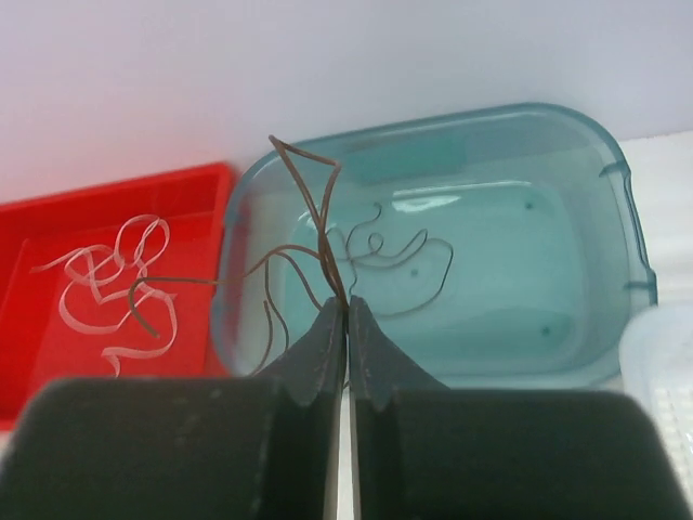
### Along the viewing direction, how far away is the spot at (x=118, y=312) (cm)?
about 54.1 centimetres

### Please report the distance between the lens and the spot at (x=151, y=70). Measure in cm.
about 37.2 centimetres

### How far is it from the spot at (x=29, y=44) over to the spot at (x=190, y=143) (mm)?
about 156 millimetres

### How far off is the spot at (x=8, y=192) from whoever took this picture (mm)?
about 575 millimetres

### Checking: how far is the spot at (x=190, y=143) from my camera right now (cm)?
about 46.7 centimetres

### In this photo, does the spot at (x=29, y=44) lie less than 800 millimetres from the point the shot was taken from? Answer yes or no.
yes

